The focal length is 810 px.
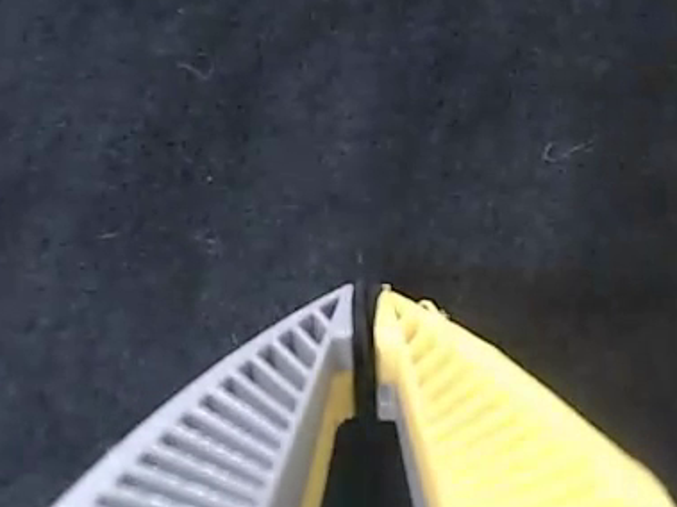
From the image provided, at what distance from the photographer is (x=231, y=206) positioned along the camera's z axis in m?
0.140

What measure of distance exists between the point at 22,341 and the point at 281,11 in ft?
0.231

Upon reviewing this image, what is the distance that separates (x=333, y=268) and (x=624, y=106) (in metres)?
0.057

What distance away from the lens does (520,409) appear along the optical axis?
0.097 meters

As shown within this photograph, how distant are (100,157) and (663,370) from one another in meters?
0.101

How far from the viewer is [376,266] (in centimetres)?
13.7

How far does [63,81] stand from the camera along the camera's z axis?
14.2 cm

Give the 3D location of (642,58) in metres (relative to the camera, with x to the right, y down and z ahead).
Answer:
(0.053, -0.034, 0.136)

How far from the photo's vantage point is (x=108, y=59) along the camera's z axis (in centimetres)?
14.2

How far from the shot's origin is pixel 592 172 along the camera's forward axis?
0.444 ft

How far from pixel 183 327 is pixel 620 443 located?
0.245 feet

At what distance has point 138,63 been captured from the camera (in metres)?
0.141

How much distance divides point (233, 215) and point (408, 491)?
5.4 cm

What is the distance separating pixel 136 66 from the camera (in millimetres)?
141

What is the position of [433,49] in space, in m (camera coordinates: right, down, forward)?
(0.016, -0.036, 0.139)

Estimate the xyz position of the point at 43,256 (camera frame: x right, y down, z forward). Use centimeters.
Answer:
(-4.9, 0.0, 14.2)

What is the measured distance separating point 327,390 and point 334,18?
0.212 ft

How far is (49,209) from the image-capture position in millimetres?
142
